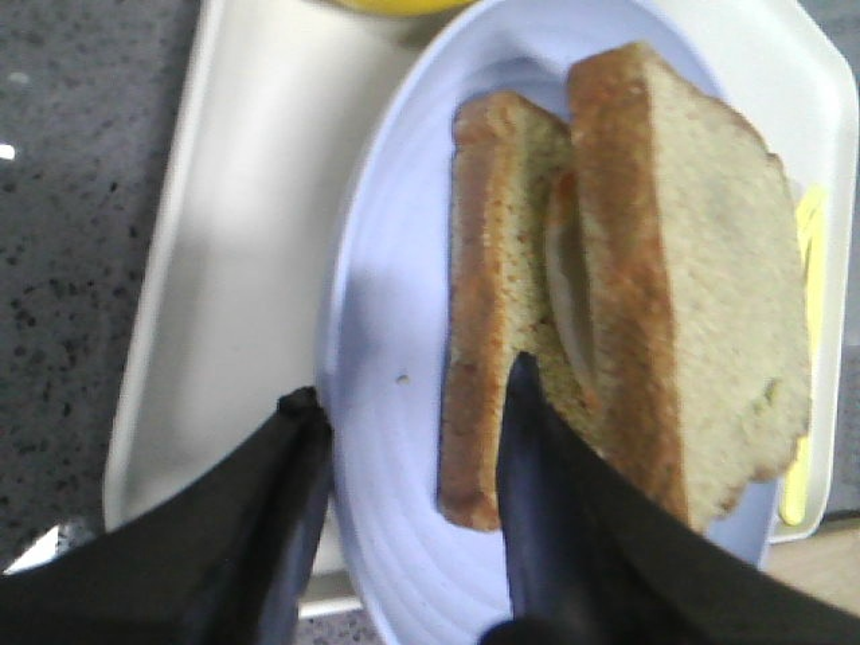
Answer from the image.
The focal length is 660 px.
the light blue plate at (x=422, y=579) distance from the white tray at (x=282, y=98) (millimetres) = 131
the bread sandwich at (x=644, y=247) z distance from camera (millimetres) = 153
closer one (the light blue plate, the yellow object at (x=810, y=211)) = light blue plate
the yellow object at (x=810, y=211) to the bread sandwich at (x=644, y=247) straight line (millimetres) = 291
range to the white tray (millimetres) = 169
